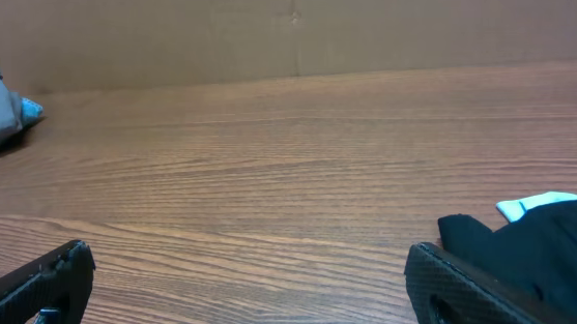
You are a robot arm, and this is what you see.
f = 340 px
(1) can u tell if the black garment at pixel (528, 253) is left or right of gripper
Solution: right
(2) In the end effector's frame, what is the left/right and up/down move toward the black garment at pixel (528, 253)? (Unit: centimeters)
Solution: right 20.0; down 10.4
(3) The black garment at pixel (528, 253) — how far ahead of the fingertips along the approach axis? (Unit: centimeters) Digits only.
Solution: 11.2
